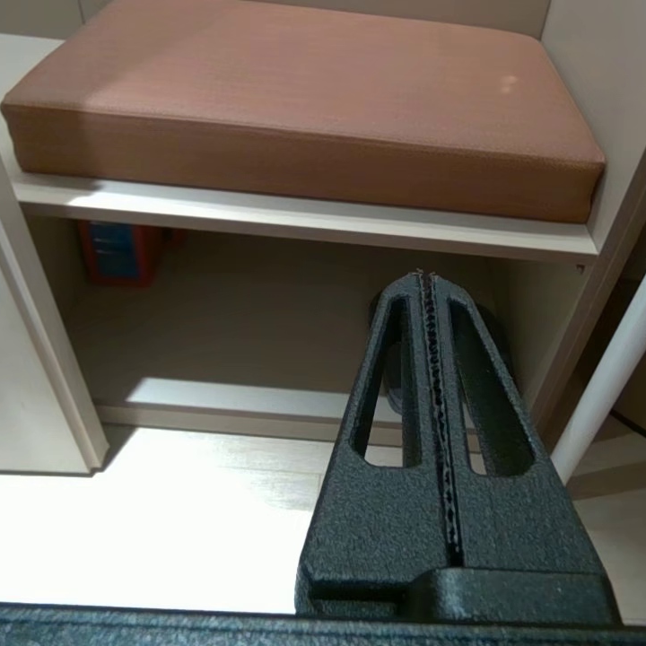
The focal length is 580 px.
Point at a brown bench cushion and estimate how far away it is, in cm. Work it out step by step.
Location: (235, 95)
Opposite edges: (26, 75), (587, 128)
Size in the image = √((587 - 26)² + (128 - 75)²) = 563 px
Actual size ≈ 68.0 cm
Distance = focal length · actual size / size in the image = 580 · 68.0 / 563 = 70.1 cm
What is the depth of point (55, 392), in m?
0.75
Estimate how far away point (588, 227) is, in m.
0.71
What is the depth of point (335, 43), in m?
0.84
